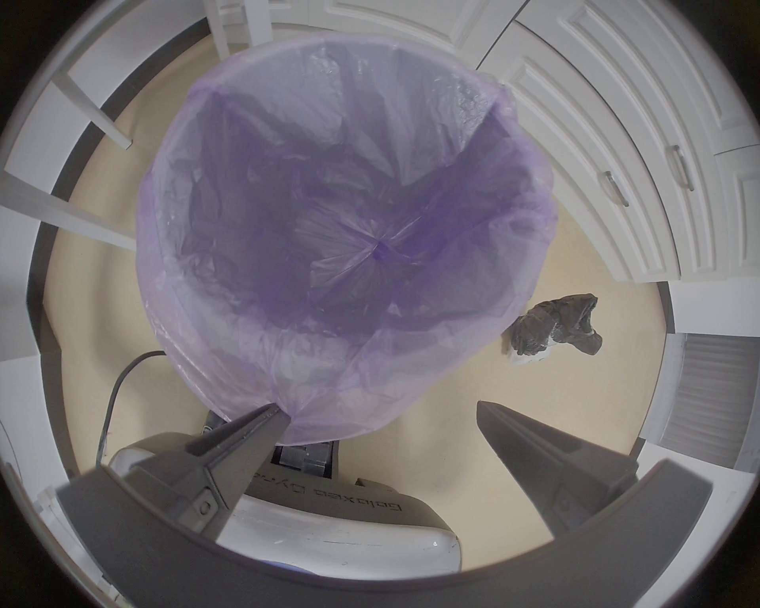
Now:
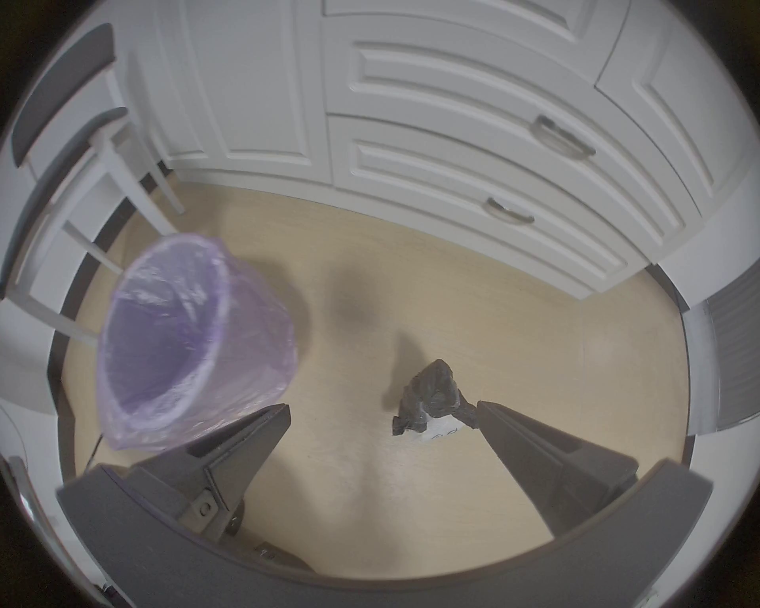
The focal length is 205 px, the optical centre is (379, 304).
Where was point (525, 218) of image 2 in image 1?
[624, 200]
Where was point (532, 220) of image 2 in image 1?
[627, 205]
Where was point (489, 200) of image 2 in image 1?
[607, 172]
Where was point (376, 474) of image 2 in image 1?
[471, 392]
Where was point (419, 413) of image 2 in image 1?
[547, 335]
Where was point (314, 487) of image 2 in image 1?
[414, 406]
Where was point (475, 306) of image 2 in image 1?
[559, 254]
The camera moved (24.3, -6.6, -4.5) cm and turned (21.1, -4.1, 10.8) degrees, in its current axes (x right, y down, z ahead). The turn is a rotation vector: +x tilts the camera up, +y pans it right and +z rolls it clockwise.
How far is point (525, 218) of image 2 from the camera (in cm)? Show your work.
Same point in image 1: (624, 200)
Lens distortion: too large to triangulate
Estimated depth ≈ 34.8 cm
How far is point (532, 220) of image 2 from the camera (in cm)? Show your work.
Same point in image 1: (627, 205)
Lens distortion: too large to triangulate
Estimated depth ≈ 34.6 cm
